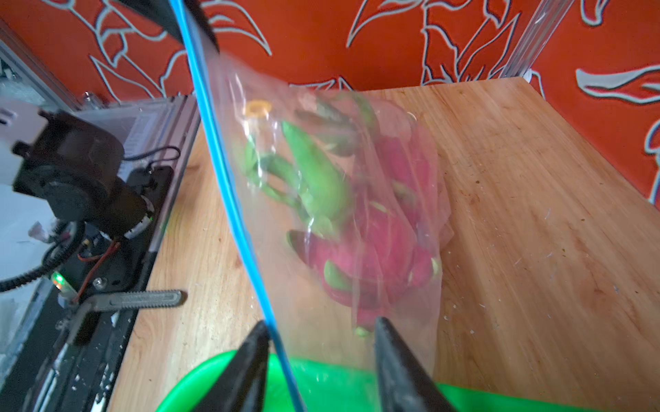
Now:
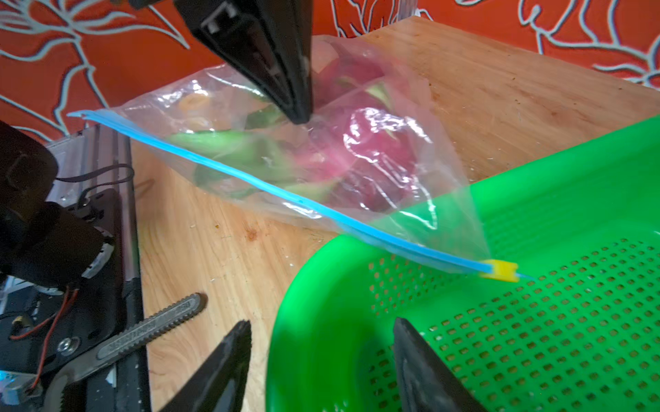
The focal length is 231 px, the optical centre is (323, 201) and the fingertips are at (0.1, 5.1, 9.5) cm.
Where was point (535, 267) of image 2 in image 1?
out of view
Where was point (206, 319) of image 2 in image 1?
[179, 314]
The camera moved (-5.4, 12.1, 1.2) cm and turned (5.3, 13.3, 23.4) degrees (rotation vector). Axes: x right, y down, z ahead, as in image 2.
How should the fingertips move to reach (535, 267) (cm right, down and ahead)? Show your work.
Same point in image 1: out of view, so can't triangulate
Estimated depth ~ 20.1 cm
Right of the camera ~ 18.5 cm
Down from the camera ~ 5.4 cm
From the fingertips = (right, down, depth) - fingertips = (18.5, 5.4, 20.1) - (0.1, 5.1, 9.5) = (18.4, 0.3, 10.6) cm
Would closing now pinch that exact spot? no
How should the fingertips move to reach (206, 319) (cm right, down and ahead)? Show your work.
Same point in image 1: (179, 314)
Lens distortion: small
Corrected for the turn = (179, 314) rotated by (-5.3, -13.3, -23.4) degrees = (160, 439)
Parallax in y = 439 - 319 = 120 px
Pixels from centre = 439 - 201 = 238 px
Depth = (focal length * move down - pixels from centre * move ahead) / parallax = (231 * 12.1 - 238 * 1.2) / 120 = (2795.1 - 285.6) / 120 = 2509.5 / 120 = 20.9 cm
Right of the camera ~ -10.5 cm
Down from the camera ~ 10.0 cm
From the fingertips = (right, down, depth) - fingertips = (-10.5, 10.0, 20.9) - (0.1, 5.1, 9.5) = (-10.6, 4.9, 11.4) cm
Would closing now pinch that exact spot? no
